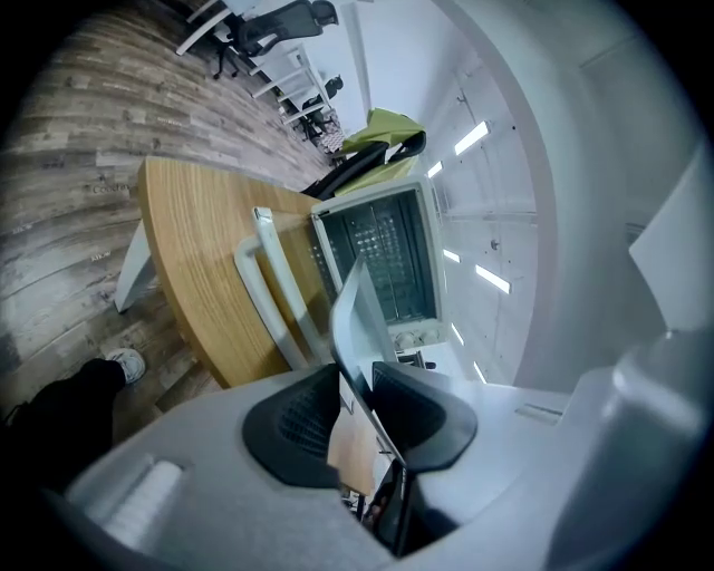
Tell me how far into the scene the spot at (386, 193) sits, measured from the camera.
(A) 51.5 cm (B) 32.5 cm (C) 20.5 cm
(B) 32.5 cm

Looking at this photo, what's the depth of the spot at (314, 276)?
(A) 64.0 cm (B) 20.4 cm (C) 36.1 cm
(C) 36.1 cm

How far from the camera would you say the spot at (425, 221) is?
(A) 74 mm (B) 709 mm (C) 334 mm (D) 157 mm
(C) 334 mm

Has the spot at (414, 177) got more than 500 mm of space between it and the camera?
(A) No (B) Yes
(A) No

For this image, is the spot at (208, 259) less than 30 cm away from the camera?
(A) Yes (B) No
(A) Yes

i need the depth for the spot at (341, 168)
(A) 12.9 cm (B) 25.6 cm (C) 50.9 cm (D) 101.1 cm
(C) 50.9 cm

